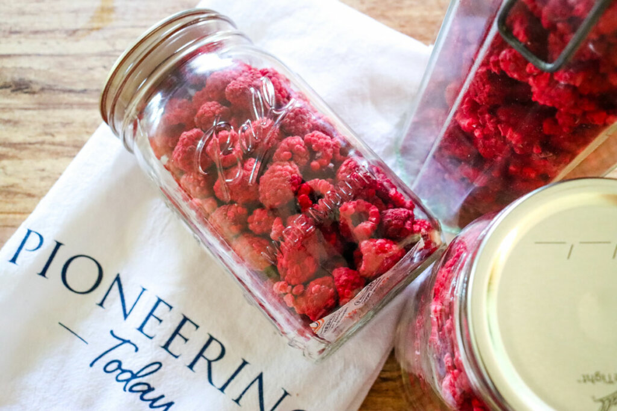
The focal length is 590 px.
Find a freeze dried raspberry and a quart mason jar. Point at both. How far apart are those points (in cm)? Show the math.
Freeze dried raspberry: at (300, 251), depth ≈ 25.8 cm
Quart mason jar: at (268, 179), depth ≈ 26.5 cm
Gap in the image plane ≈ 3.5 cm
Depth gap = 26.5 - 25.8 = 0.7 cm
Straight-line distance = sqrt(gap in the image plane^2 + depth gap^2) = sqrt(3.5^2 + 0.7^2) = 3.6 cm
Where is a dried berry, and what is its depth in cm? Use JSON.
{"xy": [279, 184], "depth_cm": 26.2}
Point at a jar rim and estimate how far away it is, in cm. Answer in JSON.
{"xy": [146, 56], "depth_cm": 29.1}
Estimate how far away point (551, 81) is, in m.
0.219
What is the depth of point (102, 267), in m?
0.333
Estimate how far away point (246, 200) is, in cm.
26.7
